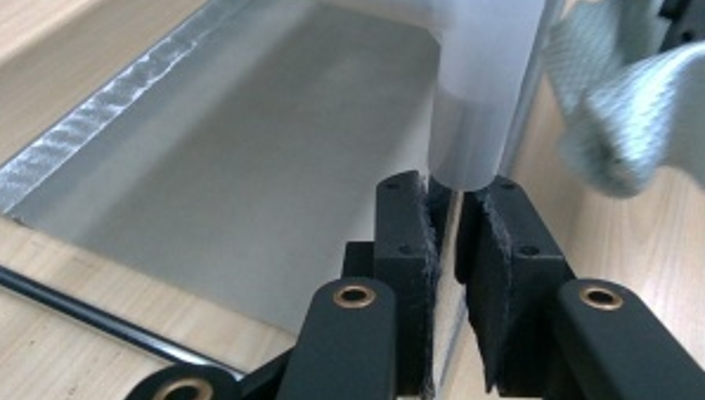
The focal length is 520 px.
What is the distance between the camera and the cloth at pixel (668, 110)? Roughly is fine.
approx. 0.12 m
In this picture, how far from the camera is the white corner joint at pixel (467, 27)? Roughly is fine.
approx. 0.07 m
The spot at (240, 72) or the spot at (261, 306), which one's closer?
the spot at (261, 306)
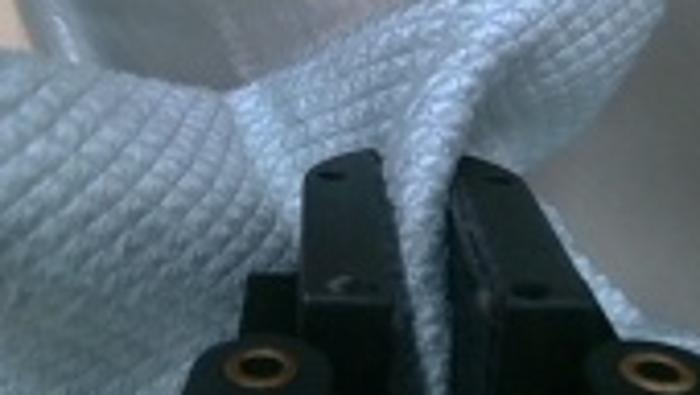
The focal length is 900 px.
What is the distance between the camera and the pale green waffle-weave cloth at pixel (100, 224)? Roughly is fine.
approx. 0.08 m
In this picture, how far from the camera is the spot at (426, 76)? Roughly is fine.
approx. 0.10 m
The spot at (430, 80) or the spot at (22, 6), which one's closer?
the spot at (430, 80)
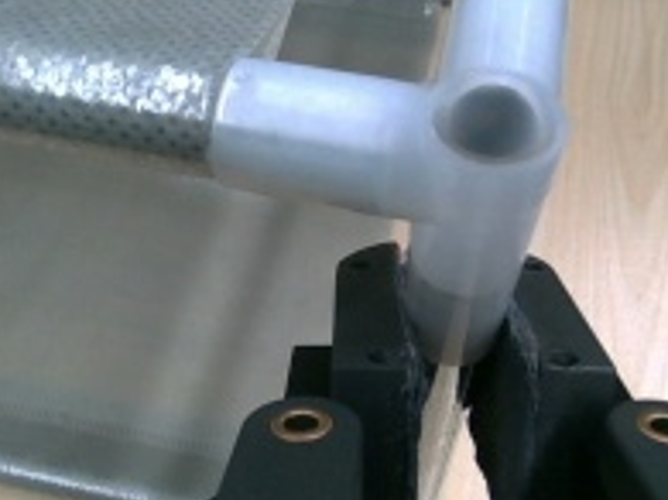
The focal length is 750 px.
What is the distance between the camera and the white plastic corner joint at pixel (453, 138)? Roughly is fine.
approx. 0.07 m
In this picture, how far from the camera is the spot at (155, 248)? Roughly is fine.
approx. 0.29 m
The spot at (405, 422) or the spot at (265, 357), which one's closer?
the spot at (405, 422)
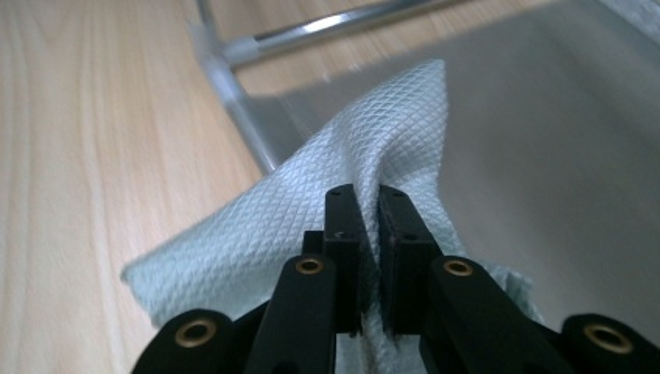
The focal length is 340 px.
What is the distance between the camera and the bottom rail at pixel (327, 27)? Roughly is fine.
approx. 0.18 m
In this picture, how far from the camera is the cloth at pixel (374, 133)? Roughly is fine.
approx. 0.10 m
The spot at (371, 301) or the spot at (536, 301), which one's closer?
the spot at (371, 301)
